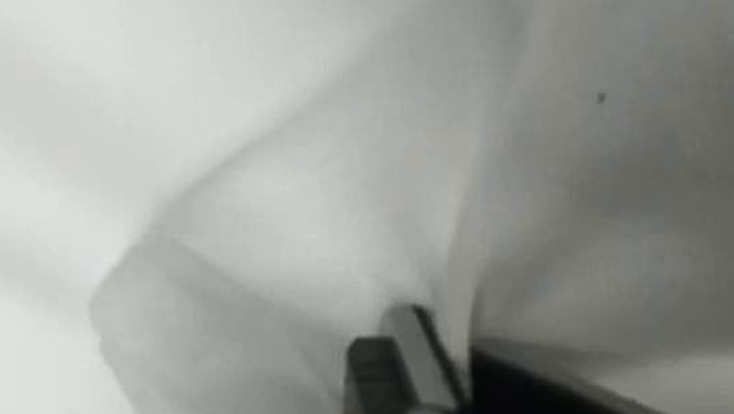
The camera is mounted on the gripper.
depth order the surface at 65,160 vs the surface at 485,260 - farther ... surface at 65,160
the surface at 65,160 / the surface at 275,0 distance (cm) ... 5
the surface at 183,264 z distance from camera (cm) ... 18
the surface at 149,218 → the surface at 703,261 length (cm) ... 10
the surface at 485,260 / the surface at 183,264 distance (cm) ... 5
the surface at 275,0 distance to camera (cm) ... 18
